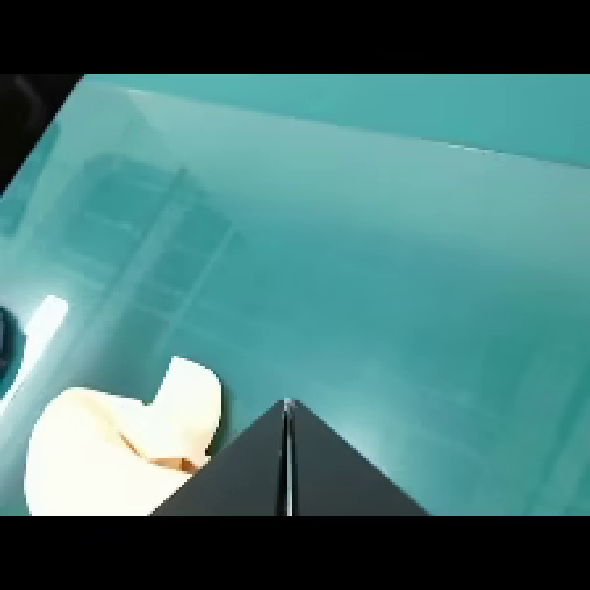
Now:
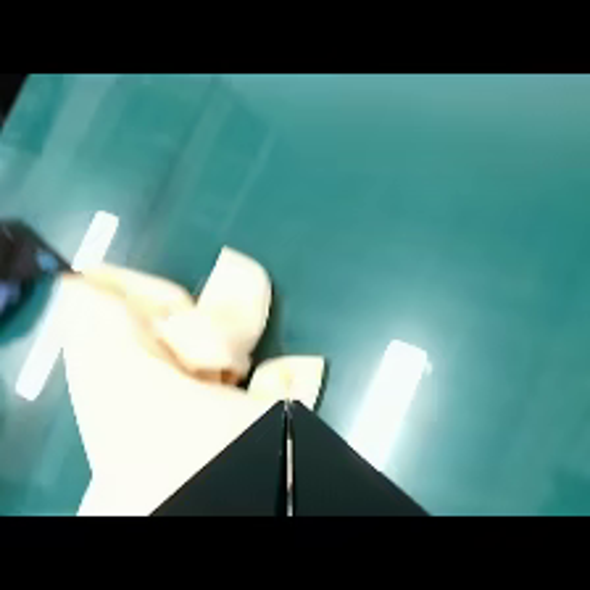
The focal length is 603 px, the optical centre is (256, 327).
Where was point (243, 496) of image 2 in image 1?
on the gripper
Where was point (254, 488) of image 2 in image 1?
on the gripper
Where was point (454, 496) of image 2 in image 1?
out of view
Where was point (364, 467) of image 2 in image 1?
on the gripper
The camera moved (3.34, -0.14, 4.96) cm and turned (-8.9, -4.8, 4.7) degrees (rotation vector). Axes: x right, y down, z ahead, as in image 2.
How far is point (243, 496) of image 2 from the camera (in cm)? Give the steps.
Match in image 1: it moves with the camera, so can't triangulate
Depth by eye: about 11.0 cm
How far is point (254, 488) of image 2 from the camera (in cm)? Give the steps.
Match in image 1: it moves with the camera, so can't triangulate
Depth by eye: about 11.3 cm
